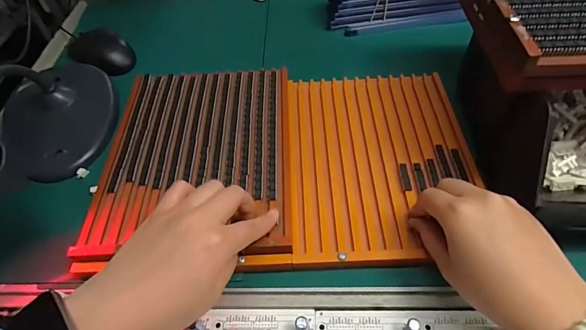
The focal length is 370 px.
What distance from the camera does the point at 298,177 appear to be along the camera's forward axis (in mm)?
365

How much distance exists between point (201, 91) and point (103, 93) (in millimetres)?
131

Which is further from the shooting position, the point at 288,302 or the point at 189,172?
the point at 189,172

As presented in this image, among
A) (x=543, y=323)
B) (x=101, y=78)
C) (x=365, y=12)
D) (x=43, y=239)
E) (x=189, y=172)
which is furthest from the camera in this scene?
(x=365, y=12)

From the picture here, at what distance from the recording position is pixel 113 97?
1.527 ft

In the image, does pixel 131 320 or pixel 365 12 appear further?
pixel 365 12

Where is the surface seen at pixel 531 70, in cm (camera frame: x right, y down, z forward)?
(15.8, -6.3, 24.7)

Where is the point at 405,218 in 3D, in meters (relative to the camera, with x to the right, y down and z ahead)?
(0.101, 0.048, 0.333)

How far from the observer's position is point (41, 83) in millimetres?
429

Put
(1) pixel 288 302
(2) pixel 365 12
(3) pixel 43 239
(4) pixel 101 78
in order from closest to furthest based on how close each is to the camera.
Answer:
(1) pixel 288 302, (3) pixel 43 239, (4) pixel 101 78, (2) pixel 365 12

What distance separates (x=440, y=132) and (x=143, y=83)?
13.61 inches

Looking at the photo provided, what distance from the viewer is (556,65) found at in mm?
247

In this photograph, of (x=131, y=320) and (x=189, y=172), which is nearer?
(x=131, y=320)

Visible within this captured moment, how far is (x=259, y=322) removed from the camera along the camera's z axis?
306 millimetres

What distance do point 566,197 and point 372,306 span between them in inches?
7.33

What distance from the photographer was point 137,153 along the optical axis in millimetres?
372

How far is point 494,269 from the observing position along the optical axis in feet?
0.753

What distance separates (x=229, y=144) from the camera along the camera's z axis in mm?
380

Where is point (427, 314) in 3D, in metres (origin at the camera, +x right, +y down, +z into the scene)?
(0.110, 0.122, 0.304)

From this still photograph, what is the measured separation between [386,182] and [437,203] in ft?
0.317

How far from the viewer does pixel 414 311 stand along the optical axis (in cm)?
30.6

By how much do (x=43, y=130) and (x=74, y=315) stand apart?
283 millimetres

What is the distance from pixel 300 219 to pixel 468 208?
14.3 cm
